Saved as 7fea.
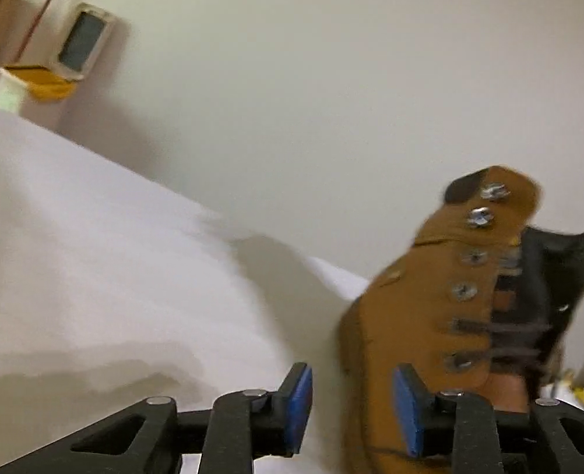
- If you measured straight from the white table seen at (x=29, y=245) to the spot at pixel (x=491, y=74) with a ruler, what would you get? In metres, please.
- About 1.56 metres apart.
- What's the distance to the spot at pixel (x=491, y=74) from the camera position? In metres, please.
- Looks like 1.39 metres.
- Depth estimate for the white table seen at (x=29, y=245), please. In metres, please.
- That's 0.23 metres.
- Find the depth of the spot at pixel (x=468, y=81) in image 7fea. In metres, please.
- I'd say 1.41 metres.
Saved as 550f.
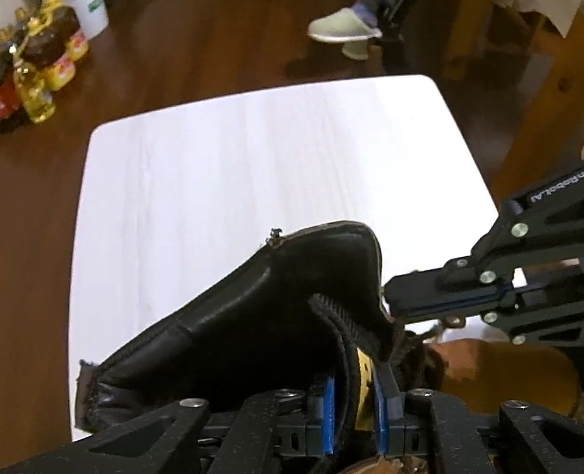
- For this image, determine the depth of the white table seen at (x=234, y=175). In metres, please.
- The camera is 0.41 metres from the white table seen at (x=234, y=175).
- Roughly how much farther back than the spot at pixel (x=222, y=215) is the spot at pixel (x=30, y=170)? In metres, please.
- Close to 0.96 metres.
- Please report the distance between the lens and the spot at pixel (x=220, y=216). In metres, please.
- Around 0.39 metres.
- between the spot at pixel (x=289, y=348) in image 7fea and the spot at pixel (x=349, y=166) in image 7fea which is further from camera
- That's the spot at pixel (x=349, y=166) in image 7fea.
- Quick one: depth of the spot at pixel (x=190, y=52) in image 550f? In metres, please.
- I'd say 1.60 metres.
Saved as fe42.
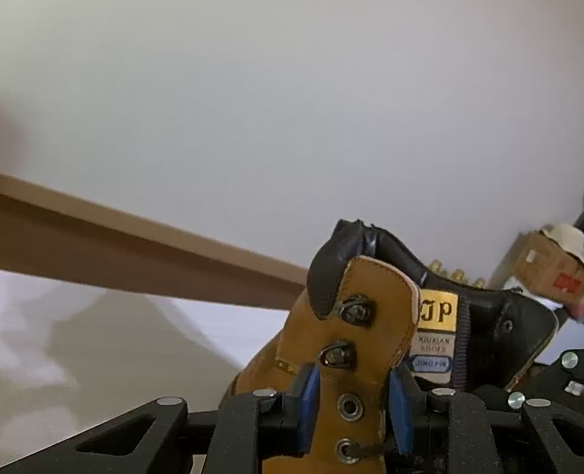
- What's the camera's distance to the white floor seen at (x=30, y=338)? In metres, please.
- Roughly 0.26 metres from the viewpoint.
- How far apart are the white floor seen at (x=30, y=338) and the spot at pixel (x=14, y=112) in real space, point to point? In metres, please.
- My estimate is 1.36 metres.
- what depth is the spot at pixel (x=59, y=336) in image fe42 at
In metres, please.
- Maybe 0.28 metres.
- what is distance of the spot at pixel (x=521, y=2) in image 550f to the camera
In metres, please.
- Roughly 1.38 metres.
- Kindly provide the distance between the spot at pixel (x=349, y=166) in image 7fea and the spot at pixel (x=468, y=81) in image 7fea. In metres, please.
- approx 0.54 metres
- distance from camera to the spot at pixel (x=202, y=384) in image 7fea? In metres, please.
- Maybe 0.22 metres.
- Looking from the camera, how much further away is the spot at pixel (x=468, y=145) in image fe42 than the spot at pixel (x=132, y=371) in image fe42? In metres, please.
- By about 1.37 metres.
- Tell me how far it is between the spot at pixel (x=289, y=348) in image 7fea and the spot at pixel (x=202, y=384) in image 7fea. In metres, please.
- About 0.09 metres, straight-line.
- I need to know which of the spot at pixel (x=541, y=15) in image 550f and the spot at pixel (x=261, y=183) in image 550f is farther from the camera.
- The spot at pixel (x=541, y=15) in image 550f sits farther back.
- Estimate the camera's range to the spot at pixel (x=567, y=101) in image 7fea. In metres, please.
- Estimated at 1.37 metres.
